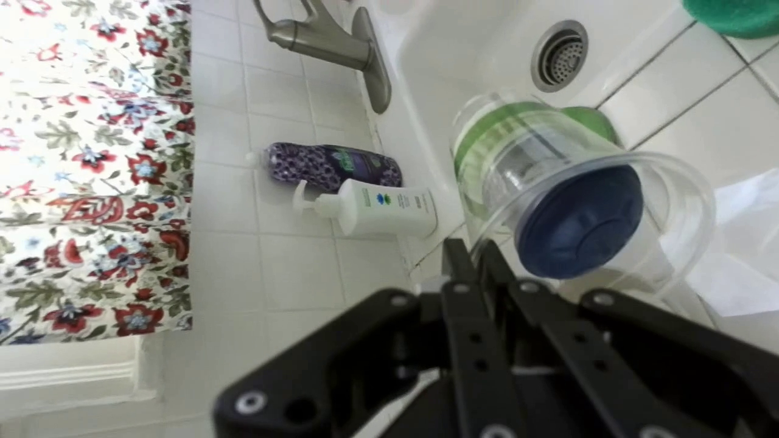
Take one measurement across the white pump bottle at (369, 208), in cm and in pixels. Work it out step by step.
True size: about 20.5 cm
Opposite edges: (293, 206), (435, 210)
Size in pixels = sqrt((435 - 293)^2 + (210 - 206)^2) = 142 px
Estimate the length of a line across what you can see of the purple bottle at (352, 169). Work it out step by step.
True size: about 22.1 cm
Opposite edges: (266, 164), (401, 173)
Size in pixels = sqrt((401 - 266)^2 + (173 - 164)^2) = 135 px
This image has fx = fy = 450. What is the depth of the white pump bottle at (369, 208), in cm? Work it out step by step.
Depth = focal length * true size / size in pixels = 450 * 20.5 / 142 = 65.0 cm
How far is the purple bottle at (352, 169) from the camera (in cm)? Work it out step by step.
Depth = focal length * true size / size in pixels = 450 * 22.1 / 135 = 73.7 cm
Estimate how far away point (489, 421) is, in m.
0.072
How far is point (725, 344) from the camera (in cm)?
10.2
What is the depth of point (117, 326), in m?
0.427
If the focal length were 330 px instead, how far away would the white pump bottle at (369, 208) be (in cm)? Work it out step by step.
Depth = focal length * true size / size in pixels = 330 * 20.5 / 142 = 47.6 cm
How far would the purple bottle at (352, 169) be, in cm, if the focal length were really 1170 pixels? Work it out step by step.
Depth = focal length * true size / size in pixels = 1170 * 22.1 / 135 = 191.5 cm
